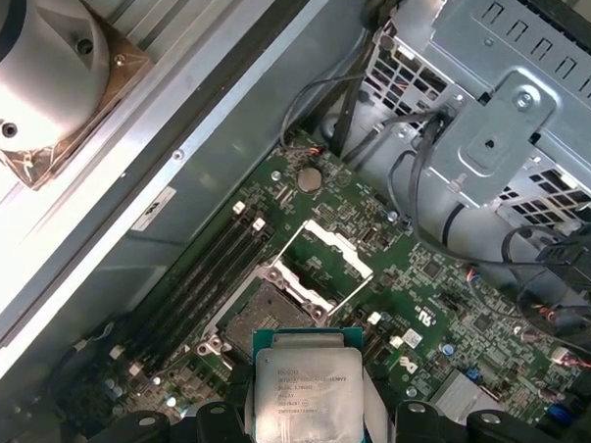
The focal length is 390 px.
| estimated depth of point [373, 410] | 13.4 centimeters. |
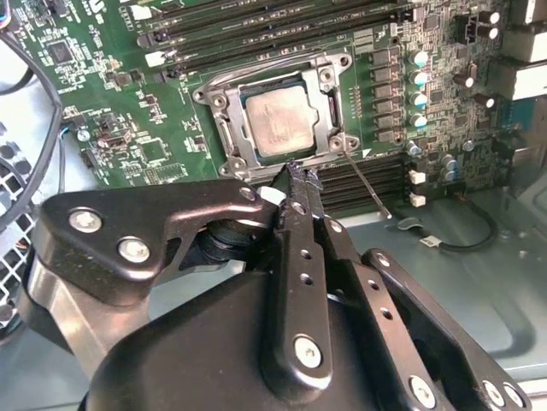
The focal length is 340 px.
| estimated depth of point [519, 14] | 18.9 centimeters. |
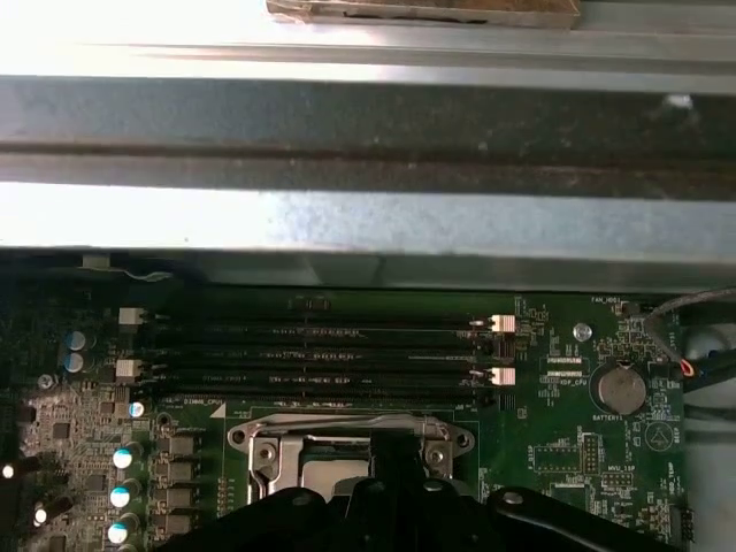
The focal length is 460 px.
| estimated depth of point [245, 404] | 19.2 centimeters. |
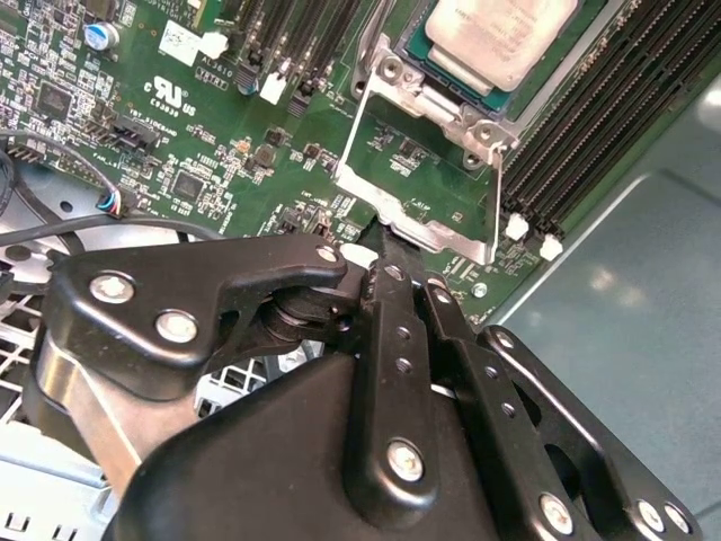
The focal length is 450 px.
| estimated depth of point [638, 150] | 19.1 centimeters. |
